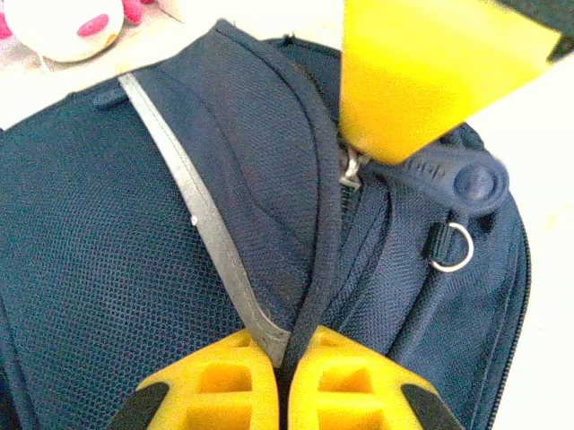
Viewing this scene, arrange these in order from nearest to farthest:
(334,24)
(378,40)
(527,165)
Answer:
(378,40) → (527,165) → (334,24)

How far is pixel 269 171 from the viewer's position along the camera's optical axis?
9.1 centimetres

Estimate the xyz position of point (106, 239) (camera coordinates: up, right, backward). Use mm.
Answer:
(-8, -62, -125)

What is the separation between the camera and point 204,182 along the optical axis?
10.4 cm

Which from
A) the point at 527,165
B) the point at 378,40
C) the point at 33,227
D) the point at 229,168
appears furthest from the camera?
the point at 527,165

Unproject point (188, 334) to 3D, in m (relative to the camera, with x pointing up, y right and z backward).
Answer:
(-0.035, -0.027, -0.104)

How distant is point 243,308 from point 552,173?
0.254m

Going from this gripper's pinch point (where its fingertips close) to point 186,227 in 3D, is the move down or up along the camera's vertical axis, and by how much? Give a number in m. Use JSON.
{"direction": "up", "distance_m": 0.031}

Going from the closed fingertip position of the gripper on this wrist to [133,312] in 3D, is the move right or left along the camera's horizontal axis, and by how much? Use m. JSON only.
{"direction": "left", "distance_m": 0.048}

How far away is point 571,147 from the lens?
24.8 centimetres

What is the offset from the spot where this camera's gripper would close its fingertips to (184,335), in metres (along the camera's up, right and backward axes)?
(-0.001, -0.030, -0.011)

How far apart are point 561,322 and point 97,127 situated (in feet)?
0.818

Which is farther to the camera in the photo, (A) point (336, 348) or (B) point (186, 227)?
(B) point (186, 227)

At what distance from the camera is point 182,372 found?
68 mm

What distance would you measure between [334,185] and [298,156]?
14 mm

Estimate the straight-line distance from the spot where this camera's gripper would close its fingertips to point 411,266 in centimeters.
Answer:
4.3

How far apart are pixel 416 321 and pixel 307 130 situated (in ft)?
0.204

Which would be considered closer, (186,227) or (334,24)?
(186,227)

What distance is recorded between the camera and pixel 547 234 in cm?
21.3

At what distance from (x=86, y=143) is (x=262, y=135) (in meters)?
0.096

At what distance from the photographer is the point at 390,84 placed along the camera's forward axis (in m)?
0.064

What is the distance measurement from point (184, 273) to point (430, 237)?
0.252 ft

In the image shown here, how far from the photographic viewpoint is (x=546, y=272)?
199 millimetres

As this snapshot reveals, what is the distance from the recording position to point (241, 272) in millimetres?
84

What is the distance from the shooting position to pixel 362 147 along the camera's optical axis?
0.089m

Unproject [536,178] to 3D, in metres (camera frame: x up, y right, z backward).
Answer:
(0.027, 0.173, -0.237)
